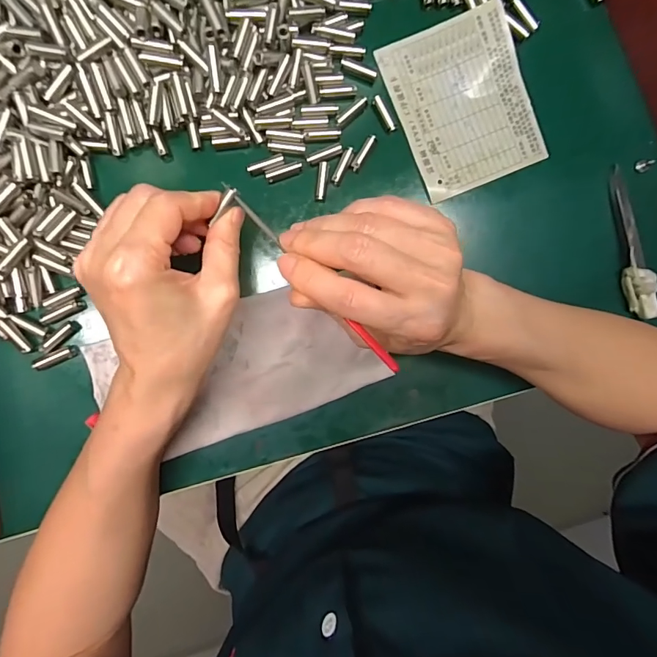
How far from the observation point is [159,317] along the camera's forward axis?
0.645ft

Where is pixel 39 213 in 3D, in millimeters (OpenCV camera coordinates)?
(-178, -71, 262)

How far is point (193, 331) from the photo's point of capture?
209mm

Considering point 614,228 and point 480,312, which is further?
point 614,228

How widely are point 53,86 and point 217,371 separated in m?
0.198

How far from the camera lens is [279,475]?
0.485 m

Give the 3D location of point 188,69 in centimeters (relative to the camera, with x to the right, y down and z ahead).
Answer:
(-8.8, -16.2, 26.5)

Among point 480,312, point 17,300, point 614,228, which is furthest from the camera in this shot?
point 614,228

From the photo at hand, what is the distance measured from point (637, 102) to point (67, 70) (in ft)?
1.249

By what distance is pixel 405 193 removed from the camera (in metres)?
0.293

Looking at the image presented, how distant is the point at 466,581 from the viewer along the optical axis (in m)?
0.228

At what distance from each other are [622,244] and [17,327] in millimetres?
408

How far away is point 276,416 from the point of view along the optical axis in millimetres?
285

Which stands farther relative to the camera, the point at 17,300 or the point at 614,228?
the point at 614,228

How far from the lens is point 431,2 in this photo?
28.3 cm

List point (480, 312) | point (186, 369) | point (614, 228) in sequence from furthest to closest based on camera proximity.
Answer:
point (614, 228), point (480, 312), point (186, 369)

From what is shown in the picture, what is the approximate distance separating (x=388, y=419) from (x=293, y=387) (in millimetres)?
70

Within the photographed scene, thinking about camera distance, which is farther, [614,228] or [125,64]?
[614,228]

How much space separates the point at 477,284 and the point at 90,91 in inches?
10.24

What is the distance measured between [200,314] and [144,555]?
17.2 cm

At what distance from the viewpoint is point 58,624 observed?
0.792 ft

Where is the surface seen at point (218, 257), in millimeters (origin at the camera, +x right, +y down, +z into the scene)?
(-58, -37, 222)

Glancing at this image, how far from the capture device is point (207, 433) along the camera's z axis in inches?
11.24
